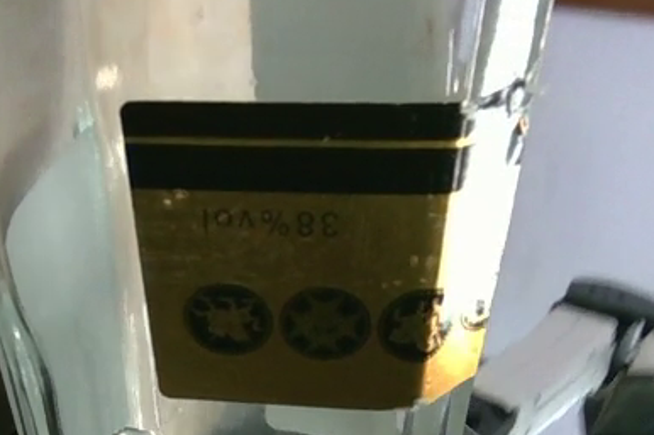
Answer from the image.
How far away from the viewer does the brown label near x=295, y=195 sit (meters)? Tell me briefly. The range from the camera to the brown label near x=295, y=195 is 0.075 m.
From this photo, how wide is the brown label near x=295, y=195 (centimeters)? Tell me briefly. The brown label near x=295, y=195 is approximately 3.3 cm in width.
